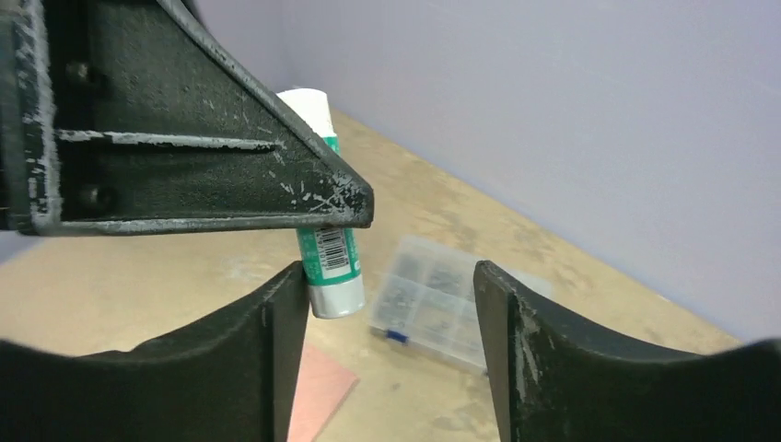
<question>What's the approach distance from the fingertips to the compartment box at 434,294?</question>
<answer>Approx. 18.7 cm</answer>
